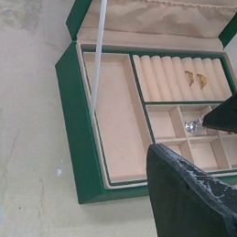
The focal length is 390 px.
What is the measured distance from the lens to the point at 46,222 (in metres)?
0.405

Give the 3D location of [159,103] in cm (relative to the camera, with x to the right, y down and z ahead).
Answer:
(4.5, -1.7, 45.9)

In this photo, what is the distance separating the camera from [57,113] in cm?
45.7

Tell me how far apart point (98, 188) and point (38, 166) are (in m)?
0.074

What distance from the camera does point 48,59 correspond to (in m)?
0.480

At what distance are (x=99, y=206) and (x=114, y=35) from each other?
0.197 m

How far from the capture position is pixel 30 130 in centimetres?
43.3

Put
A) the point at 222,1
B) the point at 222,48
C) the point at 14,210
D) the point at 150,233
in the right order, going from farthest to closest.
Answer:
1. the point at 222,48
2. the point at 222,1
3. the point at 150,233
4. the point at 14,210

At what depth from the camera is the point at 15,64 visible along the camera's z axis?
45.4 cm

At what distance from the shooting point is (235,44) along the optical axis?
2.181ft

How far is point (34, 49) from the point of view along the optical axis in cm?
47.5

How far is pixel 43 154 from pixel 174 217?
32.9cm

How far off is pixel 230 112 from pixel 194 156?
0.227 feet

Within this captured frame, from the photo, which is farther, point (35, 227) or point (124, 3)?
point (124, 3)

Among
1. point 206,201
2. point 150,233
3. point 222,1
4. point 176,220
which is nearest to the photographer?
point 206,201

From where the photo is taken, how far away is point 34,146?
1.407 feet

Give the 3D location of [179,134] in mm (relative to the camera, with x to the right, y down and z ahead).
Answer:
(69, 18, 473)

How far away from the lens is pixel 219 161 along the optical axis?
490 millimetres

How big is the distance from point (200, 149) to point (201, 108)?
52 millimetres

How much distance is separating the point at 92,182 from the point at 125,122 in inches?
3.15

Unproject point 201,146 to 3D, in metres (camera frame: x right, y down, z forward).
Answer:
(0.096, 0.033, 0.487)

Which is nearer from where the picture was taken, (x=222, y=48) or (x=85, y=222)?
(x=85, y=222)

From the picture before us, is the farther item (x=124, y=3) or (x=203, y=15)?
(x=203, y=15)
